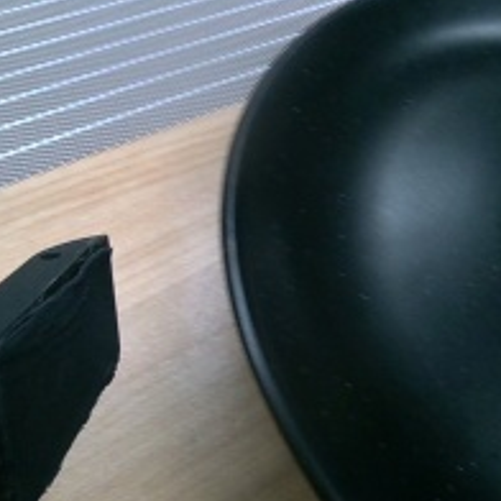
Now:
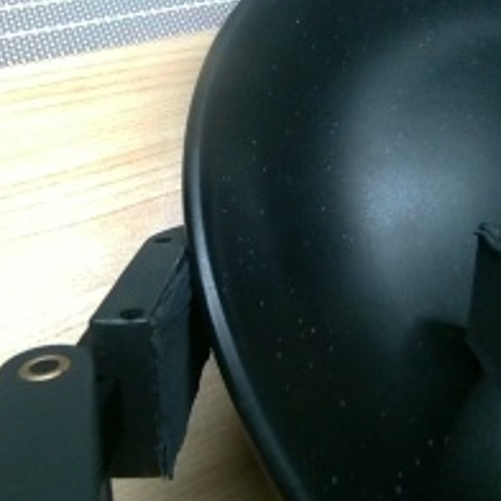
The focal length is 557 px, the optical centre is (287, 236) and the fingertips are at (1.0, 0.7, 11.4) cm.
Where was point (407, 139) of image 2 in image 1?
[398, 199]
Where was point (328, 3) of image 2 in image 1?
[320, 88]
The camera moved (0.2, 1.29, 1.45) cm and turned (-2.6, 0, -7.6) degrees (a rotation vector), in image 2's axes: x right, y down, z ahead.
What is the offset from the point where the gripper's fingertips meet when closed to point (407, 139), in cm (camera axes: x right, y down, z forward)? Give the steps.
In image 1: (398, 199)
Lens distortion: small
Corrected for the turn = (398, 199) rotated by (2.6, 0, 7.6) degrees = (404, 189)
Parallax in y = 189 - 139 = 50 px
Pixels from centre = 189 - 236 = -47 px
Depth = (focal length · move down - pixels from centre · move ahead) / parallax = (557 · 1.29 - (-47) · 1.45) / 50 = (718.53 - (-68.15)) / 50 = 786.68 / 50 = 15.7 cm
Right of the camera = (x - centre x) · depth / focal length = (407 - 287) · 15.7 / 557 = 3.4 cm
Down from the camera = (y - centre y) · depth / focal length = (139 - 236) · 15.7 / 557 = -2.7 cm
Offset = (right, down, depth) - fingertips = (3.4, -2.7, 15.7) - (1.0, 0.7, 11.4) = (2.4, -3.4, 4.3) cm
Between the fingers? no
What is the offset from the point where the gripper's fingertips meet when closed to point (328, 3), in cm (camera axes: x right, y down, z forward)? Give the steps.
In image 1: (320, 88)
Lens distortion: small
Corrected for the turn = (320, 88) rotated by (2.6, 0, 7.6) degrees = (342, 66)
Parallax in y = 66 - 3 = 63 px
Pixels from centre = 66 - 236 = -170 px
Depth = (focal length · move down - pixels from centre · move ahead) / parallax = (557 · 1.29 - (-170) · 1.45) / 63 = (718.53 - (-246.5)) / 63 = 965.03 / 63 = 15.3 cm
Right of the camera = (x - centre x) · depth / focal length = (328 - 287) · 15.3 / 557 = 1.1 cm
Down from the camera = (y - centre y) · depth / focal length = (3 - 236) · 15.3 / 557 = -6.4 cm
Offset = (right, down, depth) - fingertips = (1.1, -6.4, 15.3) - (1.0, 0.7, 11.4) = (0.1, -7.1, 3.9) cm
Between the fingers? no
